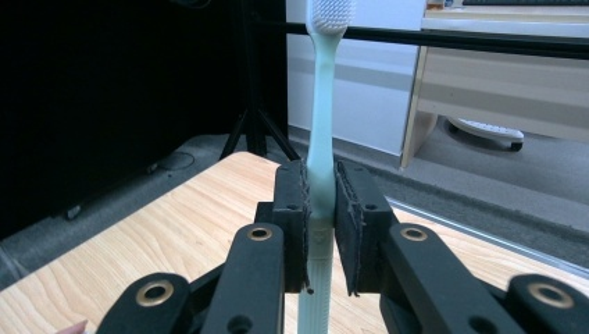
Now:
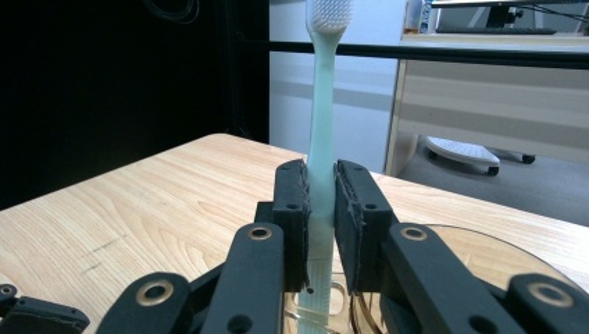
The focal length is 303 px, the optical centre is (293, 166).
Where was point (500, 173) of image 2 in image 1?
[524, 148]
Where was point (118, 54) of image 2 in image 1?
[137, 44]
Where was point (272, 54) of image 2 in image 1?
[289, 31]
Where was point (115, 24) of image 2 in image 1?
[132, 14]
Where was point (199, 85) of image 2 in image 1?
[216, 67]
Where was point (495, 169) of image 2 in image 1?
[518, 144]
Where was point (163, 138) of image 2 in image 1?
[185, 122]
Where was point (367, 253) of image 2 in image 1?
on the gripper
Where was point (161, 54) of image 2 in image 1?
[178, 40]
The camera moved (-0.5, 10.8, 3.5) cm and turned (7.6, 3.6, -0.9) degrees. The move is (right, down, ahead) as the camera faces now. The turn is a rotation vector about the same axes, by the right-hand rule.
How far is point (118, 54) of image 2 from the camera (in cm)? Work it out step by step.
Same point in image 1: (137, 44)
Lens distortion: small
Without the rotation = (137, 44) rotated by (-7.6, -3.6, 0.9) degrees = (121, 83)
Shift in y = 83 - 54 = 29 px
Pixels from centre = 83 - 166 = -83 px
Depth = (focal length · move down - pixels from centre · move ahead) / shift = (303 · 10.8 - (-83) · 3.5) / 29 = (3272.4 - (-290.5)) / 29 = 3562.9 / 29 = 122.9 cm
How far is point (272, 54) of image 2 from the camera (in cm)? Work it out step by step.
Same point in image 1: (289, 31)
Lens distortion: small
Without the rotation = (289, 31) rotated by (-7.6, -3.6, 0.9) degrees = (272, 76)
Shift in y = 76 - 54 = 22 px
Pixels from centre = 76 - 166 = -90 px
Depth = (focal length · move down - pixels from centre · move ahead) / shift = (303 · 10.8 - (-90) · 3.5) / 22 = (3272.4 - (-315)) / 22 = 3587.4 / 22 = 163.1 cm
